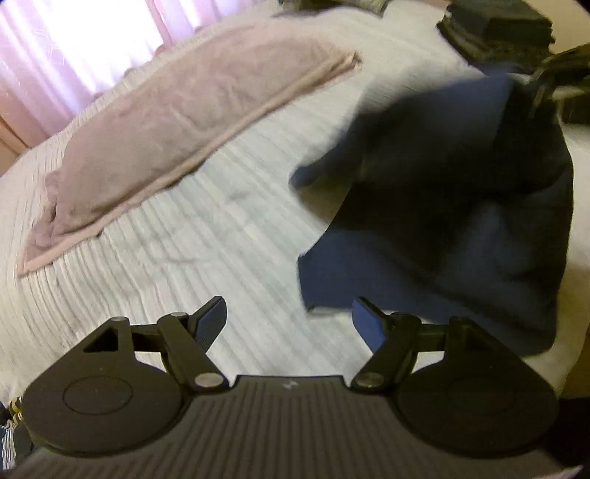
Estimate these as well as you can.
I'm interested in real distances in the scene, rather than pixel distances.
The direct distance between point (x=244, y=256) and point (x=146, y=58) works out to 154.4cm.
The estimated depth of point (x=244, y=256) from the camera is 32.2cm.
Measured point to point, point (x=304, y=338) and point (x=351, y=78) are 48.0cm apart.
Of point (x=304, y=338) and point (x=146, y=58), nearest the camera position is point (x=304, y=338).
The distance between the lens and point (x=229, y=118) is 43.4cm.
